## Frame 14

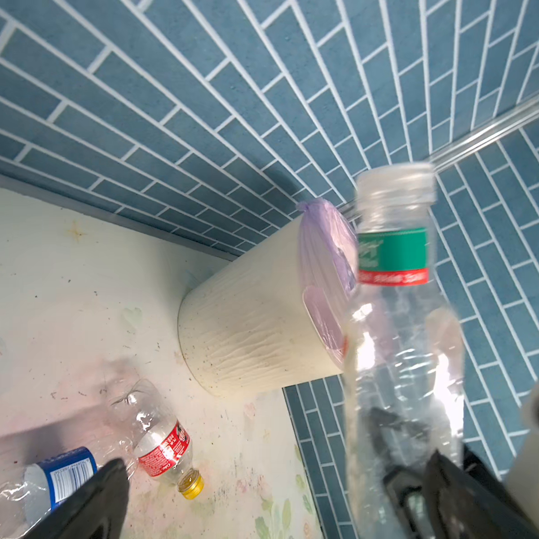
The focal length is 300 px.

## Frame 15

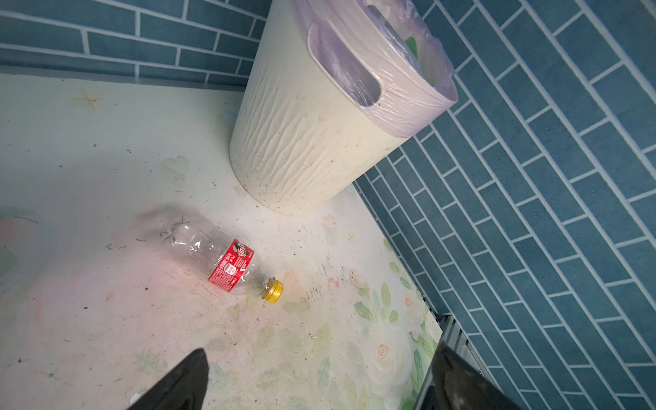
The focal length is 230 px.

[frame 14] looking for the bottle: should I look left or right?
Left.
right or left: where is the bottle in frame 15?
Left.
